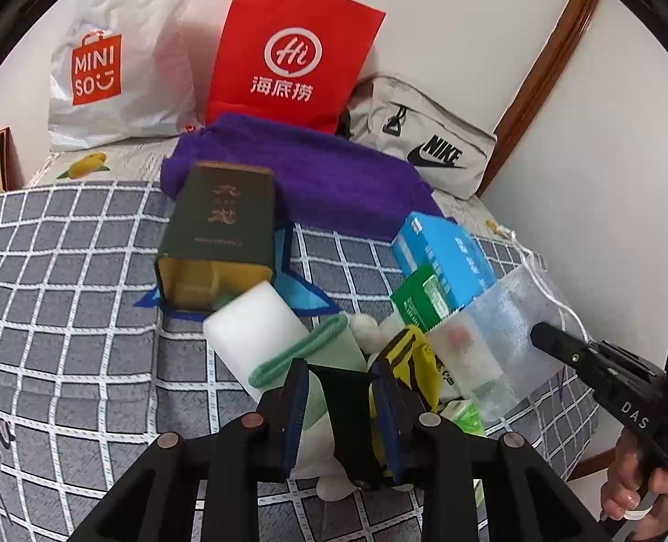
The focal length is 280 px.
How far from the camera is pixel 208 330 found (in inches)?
5.76

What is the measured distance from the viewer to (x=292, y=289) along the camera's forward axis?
9.40 inches

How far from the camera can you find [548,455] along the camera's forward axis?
0.658 ft

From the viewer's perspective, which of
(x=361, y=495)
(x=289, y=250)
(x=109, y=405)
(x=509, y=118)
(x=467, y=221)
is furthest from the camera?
(x=509, y=118)

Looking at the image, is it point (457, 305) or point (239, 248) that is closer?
point (239, 248)

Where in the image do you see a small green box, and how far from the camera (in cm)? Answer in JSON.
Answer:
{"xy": [420, 298], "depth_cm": 24.8}

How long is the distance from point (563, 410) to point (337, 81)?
599 millimetres

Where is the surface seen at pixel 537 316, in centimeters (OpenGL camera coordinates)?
(14.0, -2.9, -15.6)

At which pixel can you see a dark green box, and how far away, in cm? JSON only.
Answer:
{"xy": [219, 232], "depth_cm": 17.1}

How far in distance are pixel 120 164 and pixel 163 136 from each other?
0.09m

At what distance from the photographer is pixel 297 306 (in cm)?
22.9

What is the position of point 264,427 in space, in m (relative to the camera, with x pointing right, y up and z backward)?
(-0.019, -0.043, -0.067)

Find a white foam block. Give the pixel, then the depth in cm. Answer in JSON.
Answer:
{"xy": [252, 329], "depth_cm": 15.3}

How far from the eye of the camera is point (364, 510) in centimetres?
13.5

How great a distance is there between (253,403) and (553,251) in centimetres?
74.5

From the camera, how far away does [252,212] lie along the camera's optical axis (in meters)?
0.20

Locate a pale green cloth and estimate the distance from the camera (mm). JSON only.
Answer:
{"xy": [325, 347], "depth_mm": 155}

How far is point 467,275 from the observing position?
25.0cm

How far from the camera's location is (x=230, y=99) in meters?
0.37

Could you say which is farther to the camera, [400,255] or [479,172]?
[479,172]

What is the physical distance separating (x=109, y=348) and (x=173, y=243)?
89 mm
